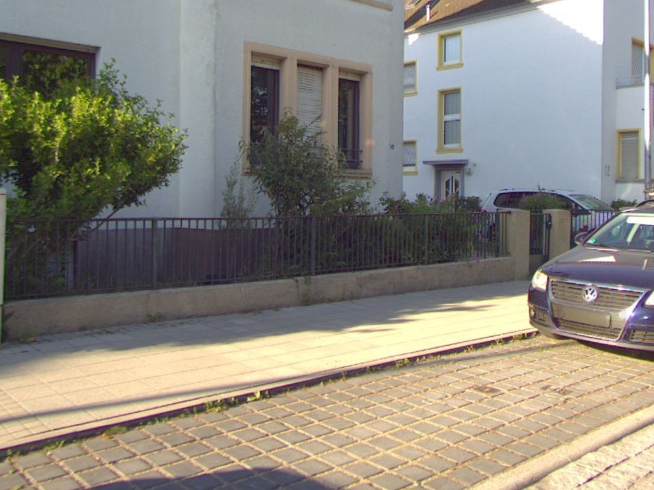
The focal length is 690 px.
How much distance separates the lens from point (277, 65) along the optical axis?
36.0ft

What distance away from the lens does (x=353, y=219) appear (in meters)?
9.96

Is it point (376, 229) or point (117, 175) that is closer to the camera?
point (117, 175)

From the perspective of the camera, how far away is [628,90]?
823 inches

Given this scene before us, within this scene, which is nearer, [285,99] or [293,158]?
[293,158]

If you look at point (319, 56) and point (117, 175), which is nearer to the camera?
point (117, 175)

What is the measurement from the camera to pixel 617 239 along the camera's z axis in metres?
7.47

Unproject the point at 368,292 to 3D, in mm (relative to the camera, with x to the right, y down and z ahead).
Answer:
(554, 616, 9471)

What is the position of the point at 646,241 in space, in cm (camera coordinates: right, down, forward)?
(324, -4, 720)

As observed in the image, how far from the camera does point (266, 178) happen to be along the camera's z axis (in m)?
9.33

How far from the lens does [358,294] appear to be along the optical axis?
9.28 metres

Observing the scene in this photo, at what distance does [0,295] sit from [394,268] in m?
5.26

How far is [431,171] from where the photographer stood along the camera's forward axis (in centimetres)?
2520

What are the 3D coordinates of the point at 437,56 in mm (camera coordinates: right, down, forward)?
(3978, -6569, 24701)

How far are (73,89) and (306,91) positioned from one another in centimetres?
485

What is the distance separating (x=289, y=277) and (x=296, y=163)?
1902 mm

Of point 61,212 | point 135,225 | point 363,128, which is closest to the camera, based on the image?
point 61,212

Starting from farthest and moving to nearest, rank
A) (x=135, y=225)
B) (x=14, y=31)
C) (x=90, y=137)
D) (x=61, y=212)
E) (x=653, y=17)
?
1. (x=653, y=17)
2. (x=135, y=225)
3. (x=14, y=31)
4. (x=90, y=137)
5. (x=61, y=212)

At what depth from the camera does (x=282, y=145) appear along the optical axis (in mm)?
9364

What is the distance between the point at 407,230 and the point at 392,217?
325 millimetres

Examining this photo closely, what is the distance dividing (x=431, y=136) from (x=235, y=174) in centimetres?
1592

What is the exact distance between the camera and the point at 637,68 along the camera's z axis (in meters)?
22.2

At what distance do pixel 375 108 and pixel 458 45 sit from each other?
43.7 feet
